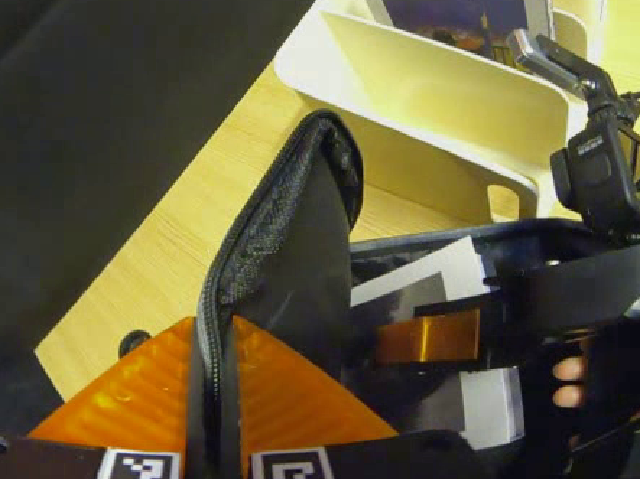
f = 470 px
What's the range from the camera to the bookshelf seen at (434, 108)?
The camera's distance to the bookshelf seen at (434, 108) comes out to 444 mm.

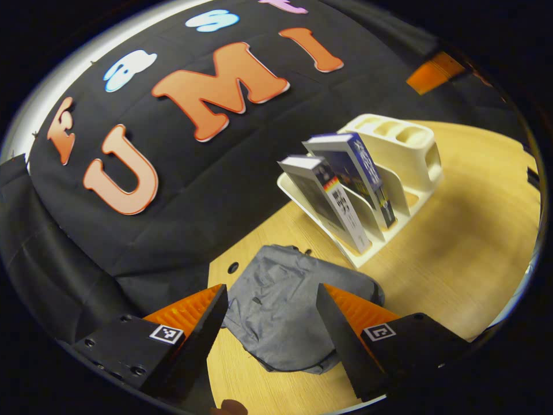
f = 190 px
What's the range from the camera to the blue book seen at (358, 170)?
The camera's distance to the blue book seen at (358, 170) comes out to 308 mm.

